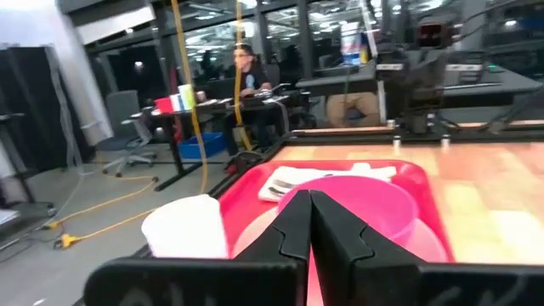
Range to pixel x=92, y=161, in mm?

Approximately 4272 millimetres.

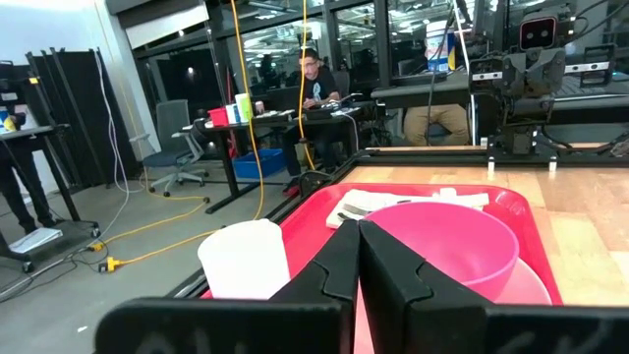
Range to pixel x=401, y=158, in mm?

Approximately 797 millimetres.

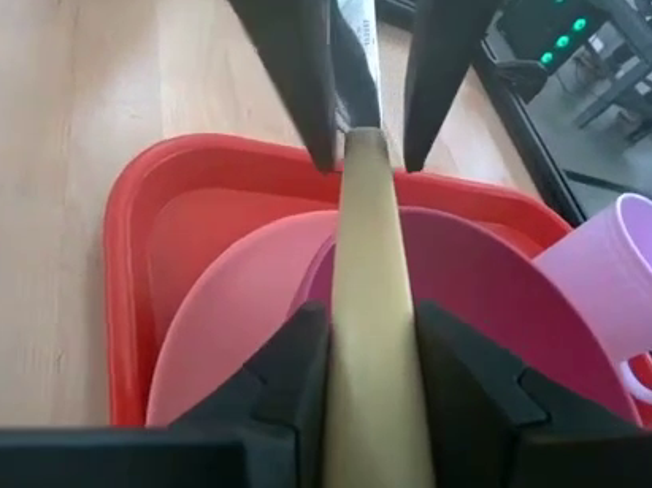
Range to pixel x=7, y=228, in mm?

Approximately 211 millimetres.

